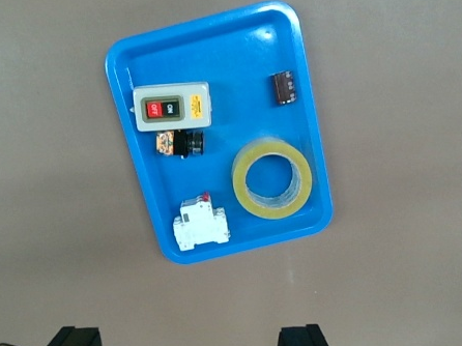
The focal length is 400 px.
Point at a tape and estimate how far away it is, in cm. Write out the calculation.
Location: (271, 180)
Edges: (242, 150), (300, 208)
Apparent span = √((300 − 242)² + (208 − 150)²) = 82 px
Real span ≈ 11.7 cm
Distance = focal length × real span / apparent span = 400 × 11.7 / 82 = 57.1 cm
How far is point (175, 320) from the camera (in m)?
0.676
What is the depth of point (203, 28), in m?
0.525
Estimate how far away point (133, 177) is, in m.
0.603
